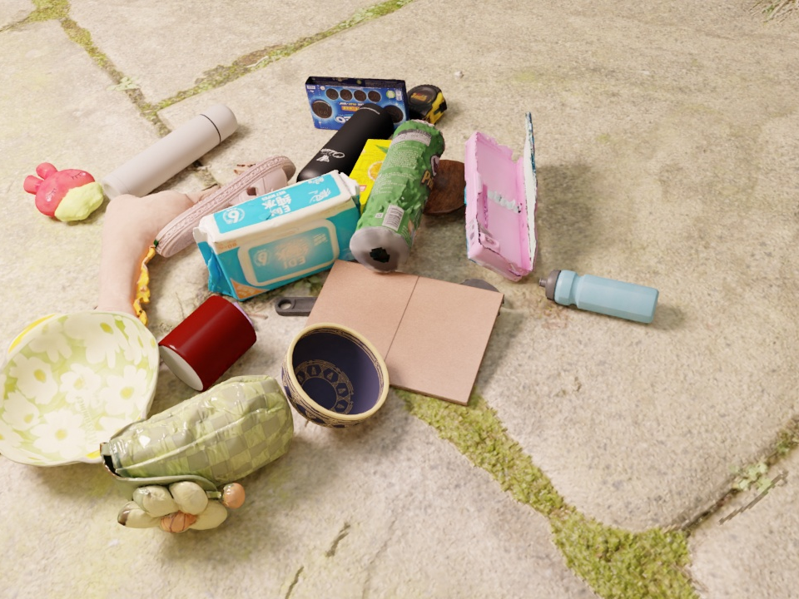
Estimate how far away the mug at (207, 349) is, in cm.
86.3
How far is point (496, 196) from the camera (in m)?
0.900
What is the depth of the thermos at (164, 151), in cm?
112.3
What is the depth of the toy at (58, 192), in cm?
109.6
